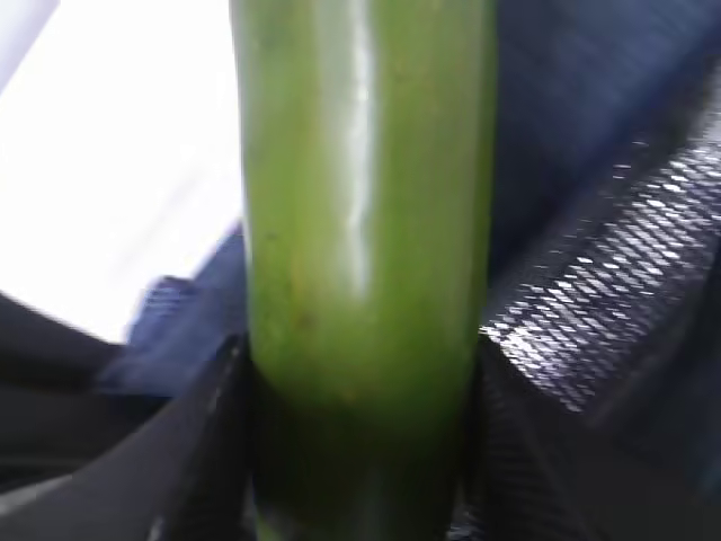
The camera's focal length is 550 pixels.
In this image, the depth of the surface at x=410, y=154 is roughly 3 inches.
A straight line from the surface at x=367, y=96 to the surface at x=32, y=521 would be 3 inches long.
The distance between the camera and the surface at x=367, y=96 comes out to 3 inches.
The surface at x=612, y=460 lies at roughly 3 inches from the camera.
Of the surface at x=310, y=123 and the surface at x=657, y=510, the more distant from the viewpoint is the surface at x=310, y=123.
